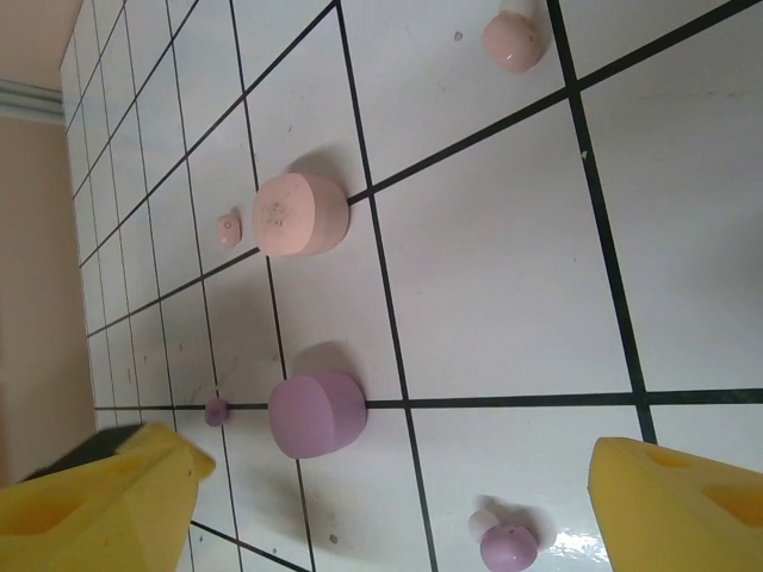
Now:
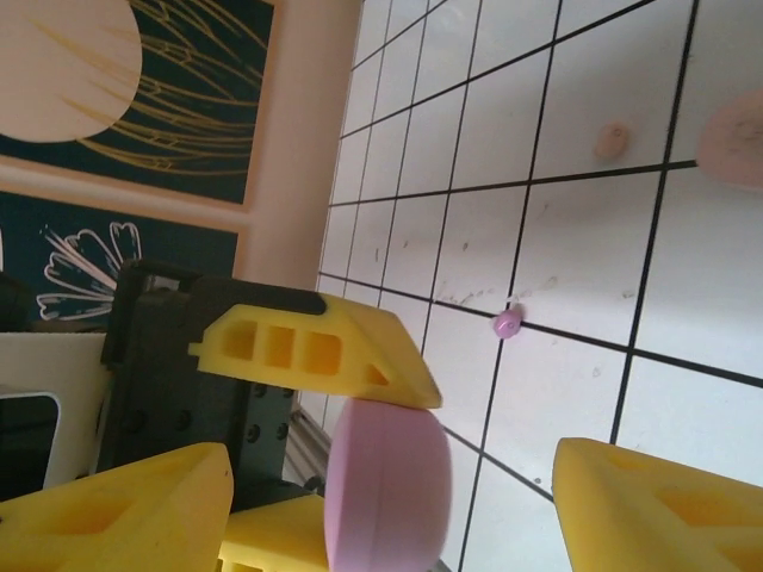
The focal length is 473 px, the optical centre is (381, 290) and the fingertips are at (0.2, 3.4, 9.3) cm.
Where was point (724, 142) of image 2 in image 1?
[260, 225]
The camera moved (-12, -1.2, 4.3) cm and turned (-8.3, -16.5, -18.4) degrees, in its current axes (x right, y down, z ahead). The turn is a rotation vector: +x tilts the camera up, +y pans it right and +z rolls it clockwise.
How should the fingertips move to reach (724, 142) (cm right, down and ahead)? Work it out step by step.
Same point in image 1: (260, 225)
Lens distortion: small
Corrected for the turn = (260, 225) rotated by (8.3, 16.5, 18.4) degrees = (433, 143)
Disparity in x = 433 - 724 = -291 px
Pixels from centre = 433 - 381 = 52 px
Depth = (focal length * move right - pixels from centre * move ahead) / disparity = (473 * (-12) - 52 * 4.3) / (-291) = (-5676 - 223.6) / (-291) = -5899.6 / (-291) = 20.3 cm
Right of the camera ≈ 14.9 cm
Down from the camera ≈ -6.5 cm
From the fingertips = (right, down, depth) - fingertips = (14.9, -6.5, 20.3) - (0.2, 3.4, 9.3) = (14.7, -9.9, 11.0) cm
Between the fingers? no
